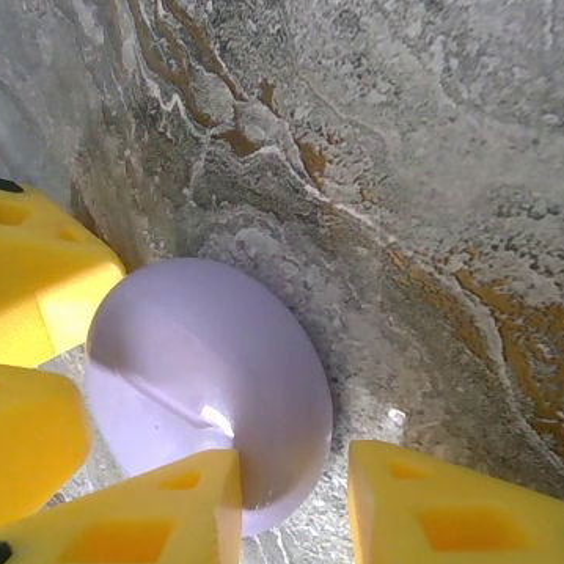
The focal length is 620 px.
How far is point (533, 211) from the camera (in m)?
0.074
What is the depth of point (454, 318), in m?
0.085
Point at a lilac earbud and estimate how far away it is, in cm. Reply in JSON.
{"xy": [200, 363], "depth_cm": 9.5}
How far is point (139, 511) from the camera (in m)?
0.071
